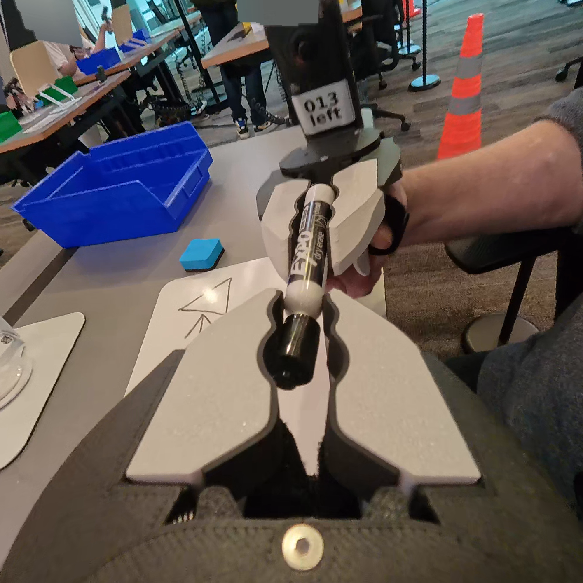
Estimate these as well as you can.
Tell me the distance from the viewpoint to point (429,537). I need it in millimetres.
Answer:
46 millimetres
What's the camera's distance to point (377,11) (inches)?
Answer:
73.6 inches
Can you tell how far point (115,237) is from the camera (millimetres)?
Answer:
637 millimetres
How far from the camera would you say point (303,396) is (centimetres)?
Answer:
30.0 centimetres
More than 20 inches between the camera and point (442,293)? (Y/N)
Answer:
Y
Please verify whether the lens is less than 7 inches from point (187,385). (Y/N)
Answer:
Y
